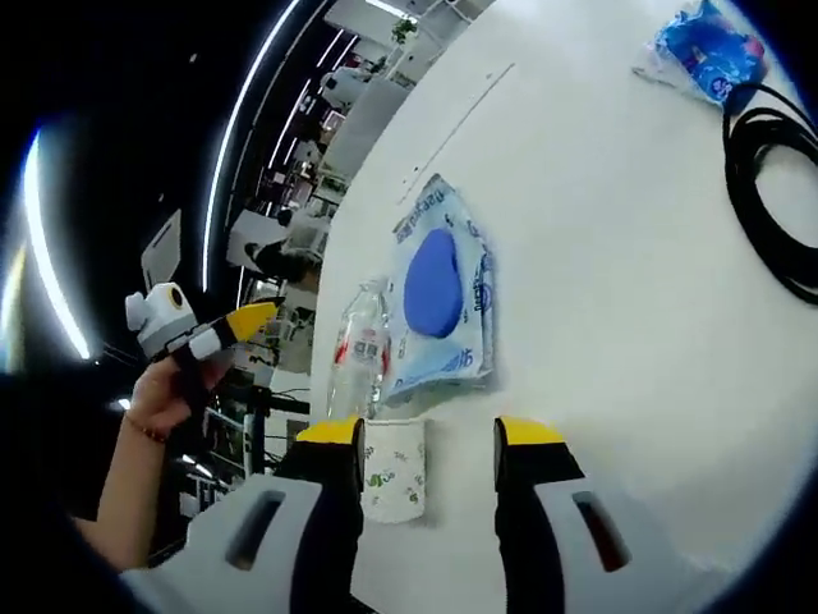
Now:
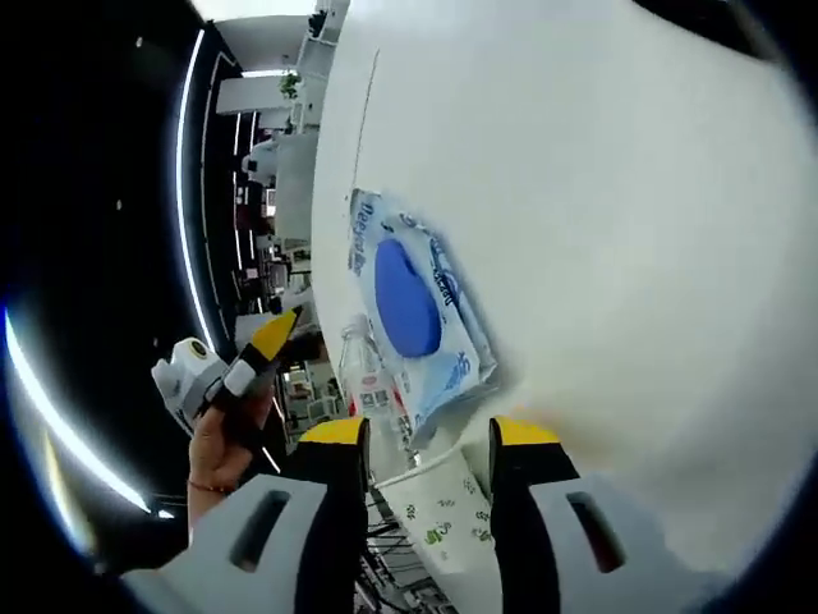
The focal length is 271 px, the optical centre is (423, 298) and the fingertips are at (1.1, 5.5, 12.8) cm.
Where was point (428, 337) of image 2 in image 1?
[444, 324]
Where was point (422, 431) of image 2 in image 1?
[401, 394]
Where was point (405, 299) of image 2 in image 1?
[436, 286]
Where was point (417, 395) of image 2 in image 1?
[406, 364]
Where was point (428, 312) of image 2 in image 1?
[453, 306]
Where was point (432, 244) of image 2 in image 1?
[484, 259]
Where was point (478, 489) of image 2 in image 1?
[424, 457]
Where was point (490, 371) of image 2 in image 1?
[485, 372]
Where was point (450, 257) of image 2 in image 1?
[494, 277]
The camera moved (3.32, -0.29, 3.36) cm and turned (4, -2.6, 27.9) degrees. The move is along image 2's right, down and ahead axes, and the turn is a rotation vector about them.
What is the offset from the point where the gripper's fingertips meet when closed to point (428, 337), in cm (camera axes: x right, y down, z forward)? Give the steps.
Same point in image 1: (444, 324)
Lens distortion: small
Without the rotation = (444, 324) rotated by (-4, 2.6, -27.9) degrees = (471, 327)
Parallax in x = 471 - 428 = 43 px
Pixels from centre = 471 - 423 = 48 px
Depth = (focal length · move right - pixels from centre · move ahead) / parallax = (271 · 3.32 - 48 · 3.36) / 43 = (899.72 - 161.28) / 43 = 738.44 / 43 = 17.2 cm
Right of the camera = (x - centre x) · depth / focal length = (428 - 423) · 17.2 / 271 = 0.3 cm
Down from the camera = (y - centre y) · depth / focal length = (337 - 298) · 17.2 / 271 = 2.5 cm
Offset = (right, down, depth) - fingertips = (0.3, 2.5, 17.2) - (1.1, 5.5, 12.8) = (-0.8, -3.0, 4.4) cm
Would closing now pinch that exact spot? no
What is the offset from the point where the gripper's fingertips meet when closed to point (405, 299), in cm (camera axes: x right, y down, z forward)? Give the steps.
Same point in image 1: (436, 286)
Lens distortion: small
Without the rotation = (436, 286) rotated by (-4, 2.6, -27.9) degrees = (445, 297)
Parallax in x = 445 - 405 = 40 px
Pixels from centre = 445 - 423 = 22 px
Depth = (focal length · move right - pixels from centre · move ahead) / parallax = (271 · 3.32 - 22 · 3.36) / 40 = (899.72 - 73.92) / 40 = 825.8 / 40 = 20.6 cm
Right of the camera = (x - centre x) · depth / focal length = (405 - 423) · 20.6 / 271 = -1.4 cm
Down from the camera = (y - centre y) · depth / focal length = (299 - 298) · 20.6 / 271 = 0.1 cm
Offset = (right, down, depth) - fingertips = (-1.4, 0.1, 20.6) - (1.1, 5.5, 12.8) = (-2.5, -5.4, 7.8) cm
Would closing now pinch that exact spot? no
